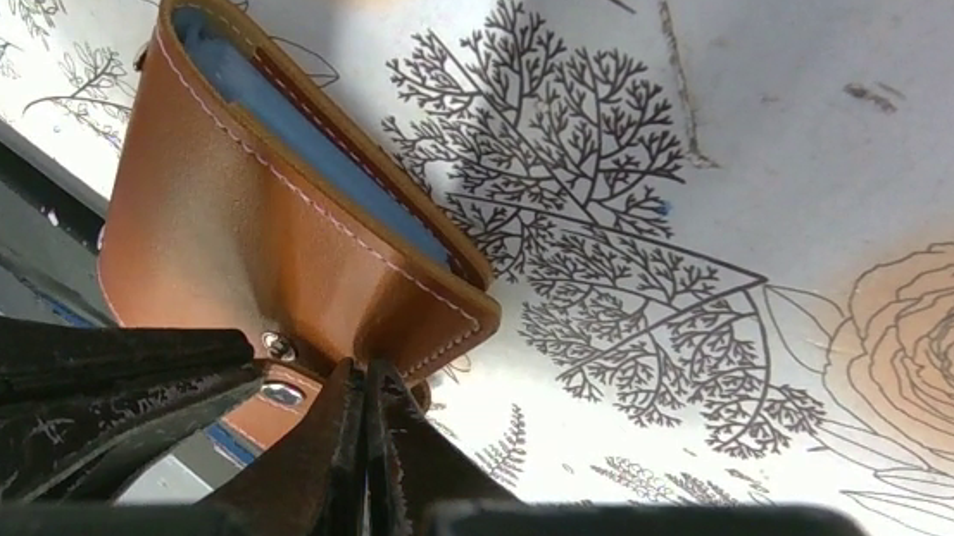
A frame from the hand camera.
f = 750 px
1. The gripper must shift which way to line up with the wallet, left or right? Tell me briefly.
It's left for the wallet.
2. How far forward, along the gripper's axis, is the wallet from the tips of the jaws, in m? Tell me briefly.
Around 0.011 m to go.
